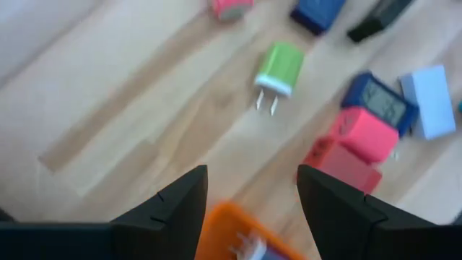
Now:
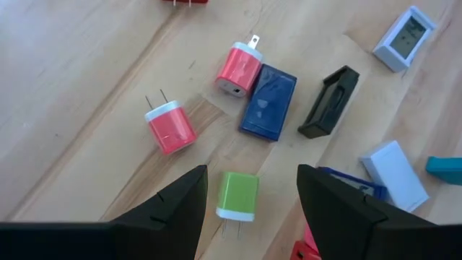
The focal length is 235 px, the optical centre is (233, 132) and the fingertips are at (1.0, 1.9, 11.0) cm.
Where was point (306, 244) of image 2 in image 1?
[329, 138]
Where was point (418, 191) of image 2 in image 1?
[448, 121]
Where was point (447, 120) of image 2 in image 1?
out of view
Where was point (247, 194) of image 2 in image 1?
[289, 65]
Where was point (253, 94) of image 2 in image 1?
out of view
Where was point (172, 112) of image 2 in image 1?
out of view
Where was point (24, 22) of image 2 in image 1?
out of view
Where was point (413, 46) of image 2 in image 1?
out of view
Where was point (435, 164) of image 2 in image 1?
out of view
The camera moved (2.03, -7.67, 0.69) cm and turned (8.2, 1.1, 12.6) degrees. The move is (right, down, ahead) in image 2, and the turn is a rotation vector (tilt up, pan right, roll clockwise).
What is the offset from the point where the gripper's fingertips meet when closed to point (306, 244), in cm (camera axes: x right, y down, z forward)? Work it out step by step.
Same point in image 1: (329, 138)
Lens distortion: small
Corrected for the turn = (329, 138) rotated by (-8.2, -1.1, -12.6) degrees = (327, 151)
Parallax in y = 151 - 244 = -93 px
Pixels from centre = 151 - 132 = 19 px
Depth = (focal length * move down - pixels from centre * move ahead) / parallax = (235 * (-7.67) - 19 * 0.69) / (-93) = (-1802.45 - 13.11) / (-93) = -1815.56 / (-93) = 19.5 cm
Right of the camera ≈ 6.2 cm
Down from the camera ≈ 9.4 cm
From the fingertips = (right, down, depth) - fingertips = (6.2, 9.4, 19.5) - (1.0, 1.9, 11.0) = (5.2, 7.5, 8.5) cm
Between the fingers? no
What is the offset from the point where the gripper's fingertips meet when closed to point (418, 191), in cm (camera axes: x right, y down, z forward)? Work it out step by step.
Same point in image 1: (448, 121)
Lens distortion: small
Corrected for the turn = (448, 121) rotated by (-8.2, -1.1, -12.6) degrees = (434, 109)
Parallax in y = 109 - 191 = -82 px
Pixels from centre = 109 - 132 = -23 px
Depth = (focal length * move down - pixels from centre * move ahead) / parallax = (235 * (-7.67) - (-23) * 0.69) / (-82) = (-1802.45 - (-15.87)) / (-82) = -1786.58 / (-82) = 21.8 cm
Right of the camera ≈ 17.5 cm
Down from the camera ≈ 5.6 cm
From the fingertips = (right, down, depth) - fingertips = (17.5, 5.6, 21.8) - (1.0, 1.9, 11.0) = (16.5, 3.7, 10.8) cm
Between the fingers? no
